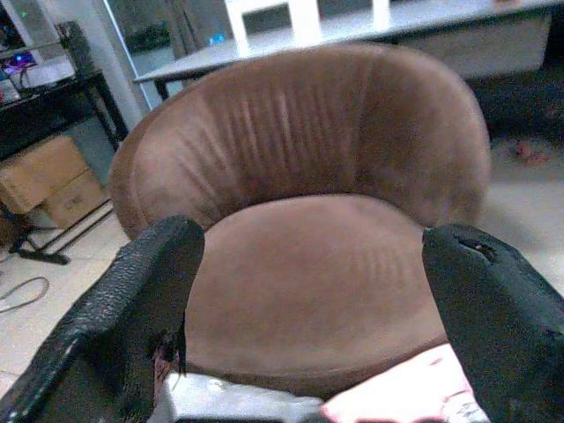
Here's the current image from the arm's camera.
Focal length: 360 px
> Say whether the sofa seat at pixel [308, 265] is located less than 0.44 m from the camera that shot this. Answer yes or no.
no
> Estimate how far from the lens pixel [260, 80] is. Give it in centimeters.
95.4 cm
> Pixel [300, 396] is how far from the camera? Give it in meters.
0.592 m
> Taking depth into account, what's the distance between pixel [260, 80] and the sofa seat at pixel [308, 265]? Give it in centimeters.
52.5 cm
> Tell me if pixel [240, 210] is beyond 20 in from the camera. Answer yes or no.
yes
